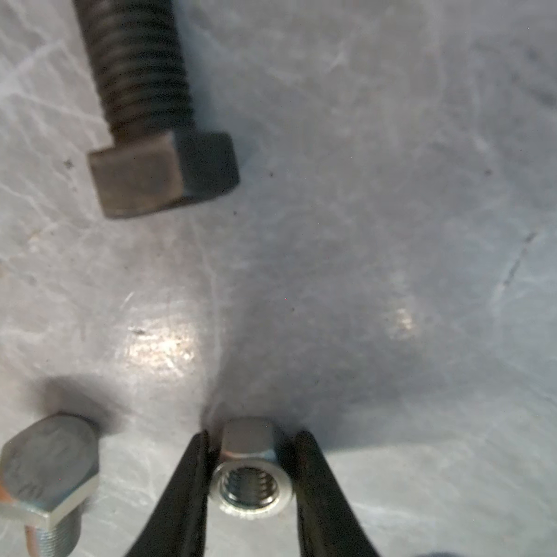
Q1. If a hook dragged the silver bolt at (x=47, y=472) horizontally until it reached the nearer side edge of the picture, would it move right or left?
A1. Left.

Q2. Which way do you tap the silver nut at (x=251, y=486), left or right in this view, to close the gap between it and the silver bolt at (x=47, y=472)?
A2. Left.

